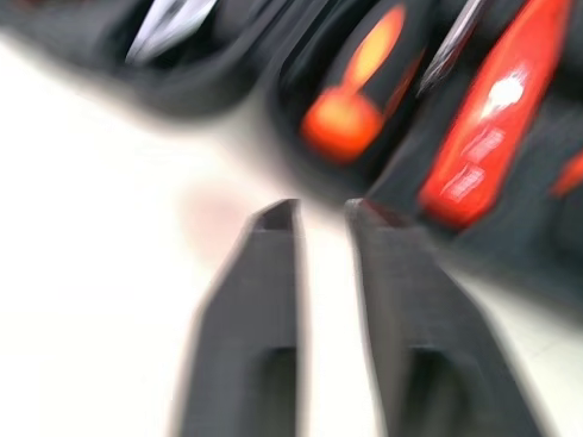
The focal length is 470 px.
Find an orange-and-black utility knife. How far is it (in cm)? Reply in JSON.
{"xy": [462, 187], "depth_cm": 12.5}
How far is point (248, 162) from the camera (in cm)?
15.2
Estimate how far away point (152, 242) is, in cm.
14.1
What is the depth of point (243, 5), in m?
0.15
